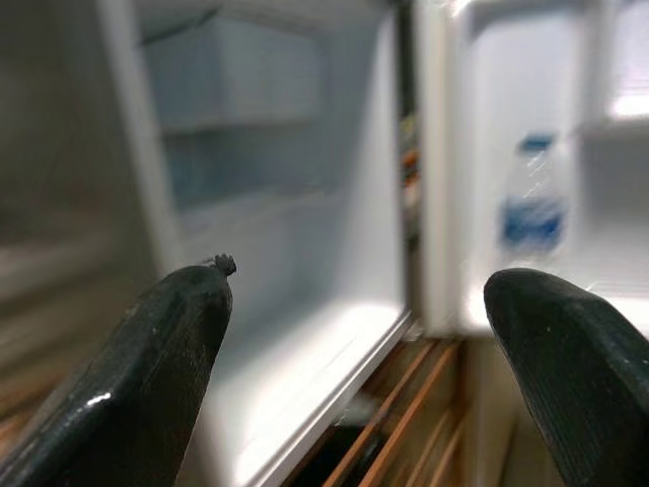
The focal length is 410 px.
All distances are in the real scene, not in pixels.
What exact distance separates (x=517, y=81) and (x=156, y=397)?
494 mm

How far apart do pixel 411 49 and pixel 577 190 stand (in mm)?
245

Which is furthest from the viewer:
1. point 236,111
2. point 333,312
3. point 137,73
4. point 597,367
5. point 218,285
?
point 333,312

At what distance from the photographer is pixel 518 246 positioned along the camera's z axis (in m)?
0.45

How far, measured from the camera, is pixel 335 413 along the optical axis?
1.478 ft

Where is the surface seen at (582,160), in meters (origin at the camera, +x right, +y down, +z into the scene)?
(0.276, -0.091, 0.448)

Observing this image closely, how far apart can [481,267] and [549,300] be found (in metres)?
0.47

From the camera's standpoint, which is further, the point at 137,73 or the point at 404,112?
the point at 404,112

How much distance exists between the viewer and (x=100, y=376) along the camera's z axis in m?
0.06

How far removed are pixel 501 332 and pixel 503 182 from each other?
0.43 metres

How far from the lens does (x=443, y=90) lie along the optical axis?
0.46 meters

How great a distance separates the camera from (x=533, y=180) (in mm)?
469

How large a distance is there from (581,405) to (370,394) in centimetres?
47.0

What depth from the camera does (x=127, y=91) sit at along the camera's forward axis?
215mm

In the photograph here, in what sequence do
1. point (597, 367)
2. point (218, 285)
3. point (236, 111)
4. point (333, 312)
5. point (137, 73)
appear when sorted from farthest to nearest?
point (333, 312), point (236, 111), point (137, 73), point (218, 285), point (597, 367)

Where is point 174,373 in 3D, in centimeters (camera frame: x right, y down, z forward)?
(-2.5, 2.1, 6.8)

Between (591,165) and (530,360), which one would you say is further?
(591,165)

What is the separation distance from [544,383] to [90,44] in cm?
24.0

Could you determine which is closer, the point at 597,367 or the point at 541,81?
the point at 597,367

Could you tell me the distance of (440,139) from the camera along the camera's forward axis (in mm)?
474

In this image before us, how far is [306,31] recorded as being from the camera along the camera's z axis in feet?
1.60

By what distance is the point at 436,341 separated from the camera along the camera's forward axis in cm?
57.7

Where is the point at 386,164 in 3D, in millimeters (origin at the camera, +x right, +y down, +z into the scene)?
(75, -102, 535)
